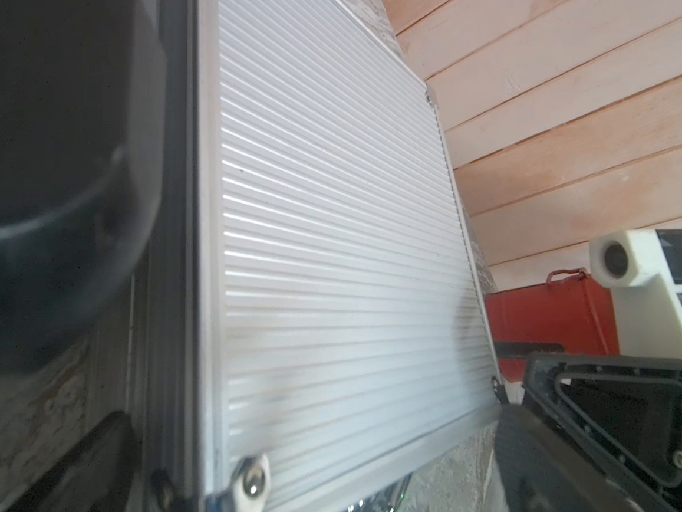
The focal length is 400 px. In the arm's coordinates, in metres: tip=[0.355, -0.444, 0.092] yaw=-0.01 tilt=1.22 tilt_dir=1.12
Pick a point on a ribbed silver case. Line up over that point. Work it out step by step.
Ribbed silver case: at (321, 355)
Where the gripper would land: (283, 428)
Gap right in the image ≈ 0.014 m
Gap up in the image ≈ 0.019 m
Image right, in the arm's axes = (cos(yaw), sin(yaw)) = (cos(-0.01), sin(-0.01)) = (1.000, -0.010)
Image up, in the arm's axes = (-sin(yaw), cos(yaw)) = (0.010, 1.000)
Move = gap right · image right + gap up · image up = 0.014 · (1.000, -0.010) + 0.019 · (0.010, 1.000) = (0.014, 0.019) m
Goal = tip + move = (0.355, -0.444) + (0.014, 0.019) = (0.369, -0.425) m
Length of the move = √(0.014² + 0.019²) = 0.024 m
Lined up already (within 0.02 m)? 0.024 ≥ 0.02, so no
